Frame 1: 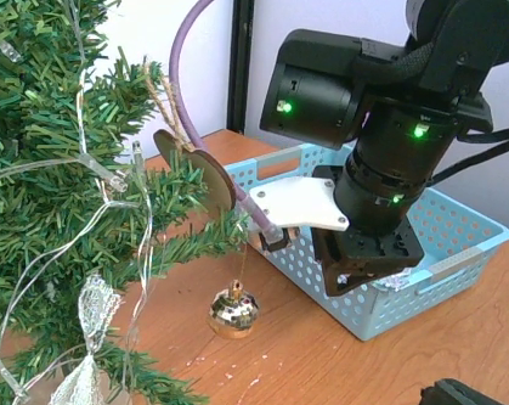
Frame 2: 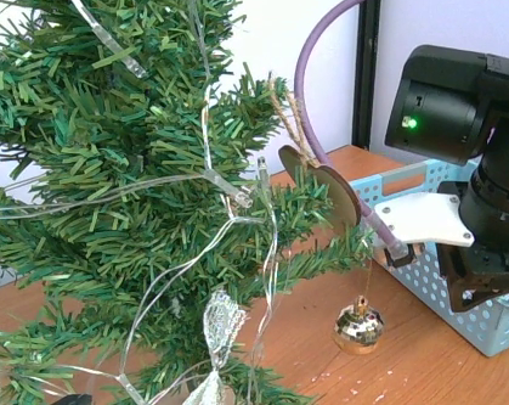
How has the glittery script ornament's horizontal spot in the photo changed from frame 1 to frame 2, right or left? right
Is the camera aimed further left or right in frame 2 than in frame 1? left
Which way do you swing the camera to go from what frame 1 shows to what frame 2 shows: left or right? left
